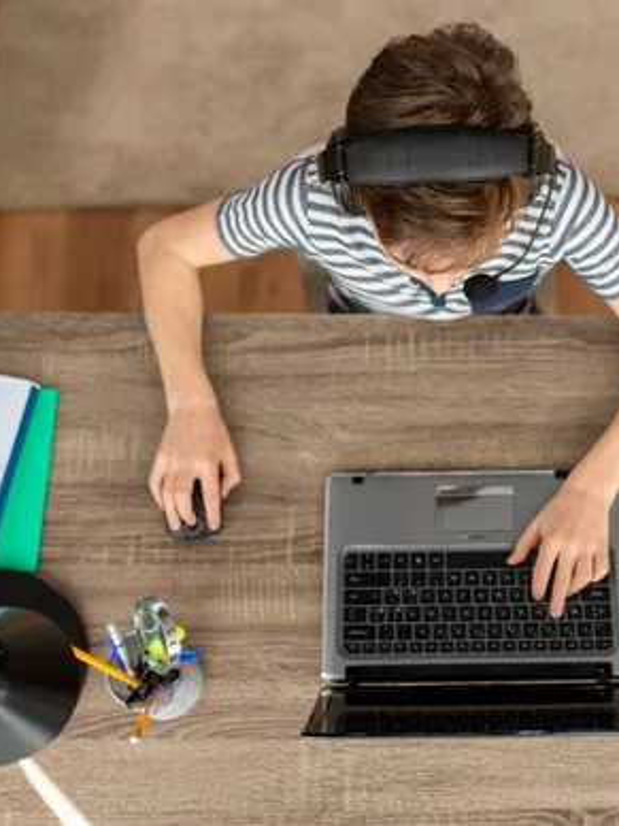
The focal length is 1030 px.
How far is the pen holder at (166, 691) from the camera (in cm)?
108.4
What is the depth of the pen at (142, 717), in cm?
103.9
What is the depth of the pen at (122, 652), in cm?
102.1
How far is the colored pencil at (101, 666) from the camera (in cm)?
101.3
